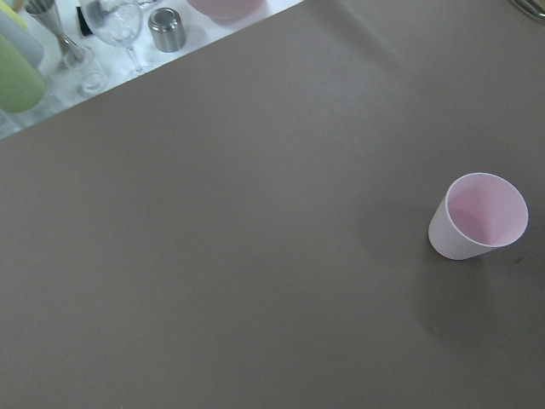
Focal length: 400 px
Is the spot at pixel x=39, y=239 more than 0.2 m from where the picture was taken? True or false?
true

